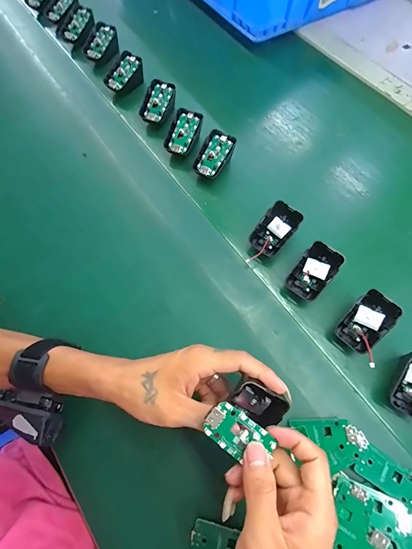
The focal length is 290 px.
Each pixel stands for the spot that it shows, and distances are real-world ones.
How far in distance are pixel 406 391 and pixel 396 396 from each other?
0.012 meters

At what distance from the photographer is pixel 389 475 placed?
284mm

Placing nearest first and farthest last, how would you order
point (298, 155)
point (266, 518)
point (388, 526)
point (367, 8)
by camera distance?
point (266, 518) < point (388, 526) < point (298, 155) < point (367, 8)

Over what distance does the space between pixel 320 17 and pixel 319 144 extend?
34.9 centimetres

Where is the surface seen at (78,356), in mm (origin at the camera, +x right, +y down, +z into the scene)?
(-122, 78, 280)

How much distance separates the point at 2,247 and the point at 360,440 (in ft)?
1.648

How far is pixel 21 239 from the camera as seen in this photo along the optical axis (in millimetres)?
418

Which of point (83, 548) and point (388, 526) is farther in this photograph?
point (83, 548)

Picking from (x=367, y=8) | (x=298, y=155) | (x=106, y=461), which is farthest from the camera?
(x=367, y=8)

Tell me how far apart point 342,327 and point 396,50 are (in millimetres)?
593

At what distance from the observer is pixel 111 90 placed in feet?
1.700

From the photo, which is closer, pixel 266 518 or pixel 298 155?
pixel 266 518

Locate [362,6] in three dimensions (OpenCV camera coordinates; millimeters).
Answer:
(341, -584, 640)

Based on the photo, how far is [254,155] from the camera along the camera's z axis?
18.77 inches

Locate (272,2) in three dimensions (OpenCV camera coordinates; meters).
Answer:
(0.117, -0.478, 0.515)

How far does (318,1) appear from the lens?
22.61 inches

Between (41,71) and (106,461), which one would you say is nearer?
(106,461)

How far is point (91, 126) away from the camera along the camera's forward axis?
482 mm

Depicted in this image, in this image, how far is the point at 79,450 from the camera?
12.69 inches

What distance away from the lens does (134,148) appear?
0.454 metres

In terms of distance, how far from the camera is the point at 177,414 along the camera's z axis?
241 mm

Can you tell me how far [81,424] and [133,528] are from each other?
0.114 m

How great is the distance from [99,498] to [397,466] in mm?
307
